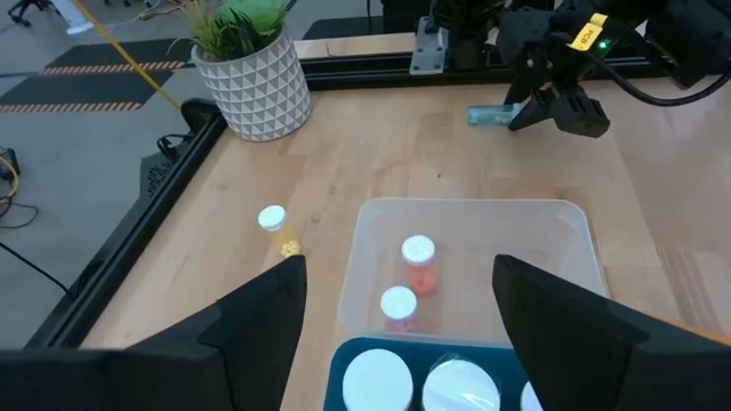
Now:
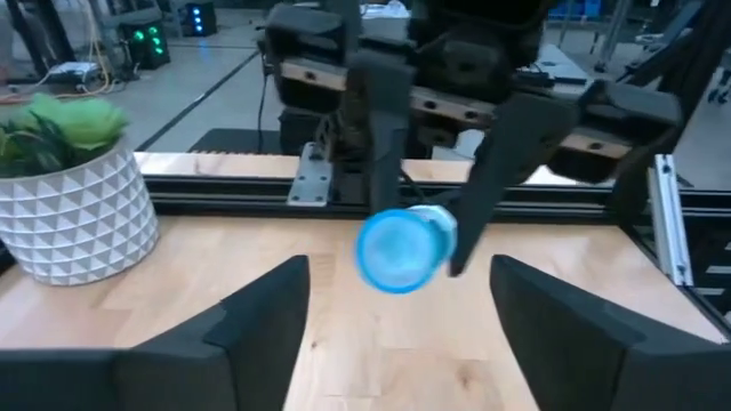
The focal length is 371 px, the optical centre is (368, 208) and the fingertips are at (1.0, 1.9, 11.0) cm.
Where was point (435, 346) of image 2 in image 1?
[537, 177]
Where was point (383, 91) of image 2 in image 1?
out of view
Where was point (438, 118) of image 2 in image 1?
out of view
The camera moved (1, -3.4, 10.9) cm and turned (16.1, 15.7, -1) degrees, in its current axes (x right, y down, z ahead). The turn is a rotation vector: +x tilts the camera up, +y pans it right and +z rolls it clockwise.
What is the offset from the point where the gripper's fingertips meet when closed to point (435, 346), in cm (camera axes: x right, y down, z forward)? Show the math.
Match in image 1: (537, 177)
Lens distortion: small
With the camera's turn undone = (537, 177) rotated by (-16.1, -15.7, 1) degrees = (426, 283)
Shift in y = 283 - 346 = -63 px
Pixels from centre = 283 - 208 = 75 px
Depth = (focal length * move down - pixels from centre * move ahead) / shift = (371 * (-3.4) - 75 * 10.9) / (-63) = (-1261.4 - 817.5) / (-63) = -2078.9 / (-63) = 33.0 cm
Right of the camera = (x - centre x) * depth / focal length = (435 - 368) * 33.0 / 371 = 6.0 cm
Down from the camera = (y - centre y) * depth / focal length = (346 - 208) * 33.0 / 371 = 12.3 cm
From the fingertips = (right, down, depth) - fingertips = (6.0, 12.3, 33.0) - (1.0, 1.9, 11.0) = (5.0, 10.4, 22.0) cm
If I closed now, would that point be between the fingertips? no
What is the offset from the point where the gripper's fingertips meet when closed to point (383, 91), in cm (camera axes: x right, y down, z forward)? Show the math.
Match in image 1: out of view, so can't triangulate
Depth: about 15.3 cm
Right of the camera = (x - centre x) * depth / focal length = (383 - 368) * 15.3 / 371 = 0.6 cm
Down from the camera = (y - centre y) * depth / focal length = (91 - 208) * 15.3 / 371 = -4.8 cm
From the fingertips = (right, down, depth) - fingertips = (0.6, -4.8, 15.3) - (1.0, 1.9, 11.0) = (-0.4, -6.7, 4.3) cm
If I closed now, would that point be between the fingertips? no
